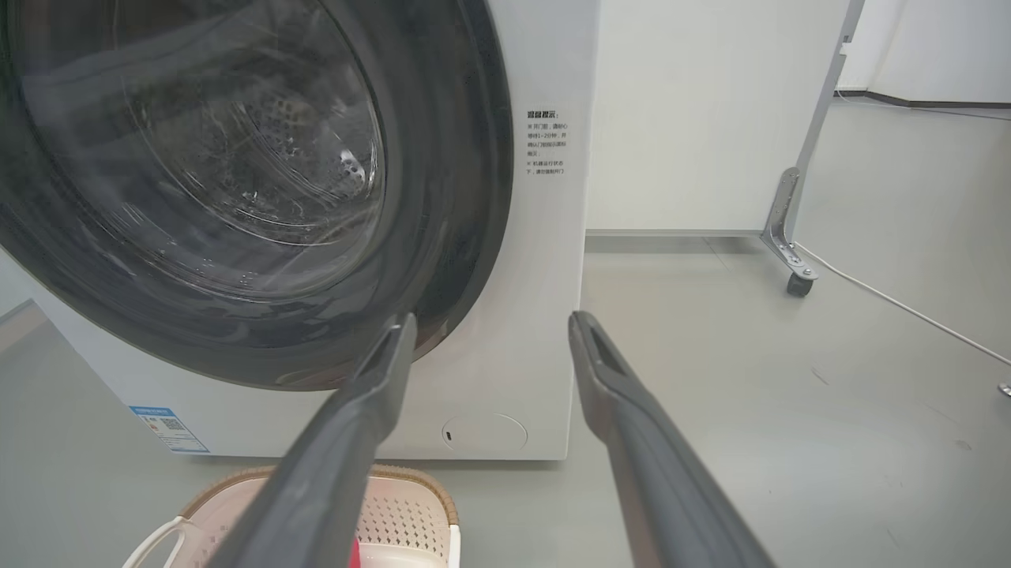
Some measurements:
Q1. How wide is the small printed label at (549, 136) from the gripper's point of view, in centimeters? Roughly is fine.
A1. 4 cm

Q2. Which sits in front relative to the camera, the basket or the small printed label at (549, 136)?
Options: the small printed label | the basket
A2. the small printed label

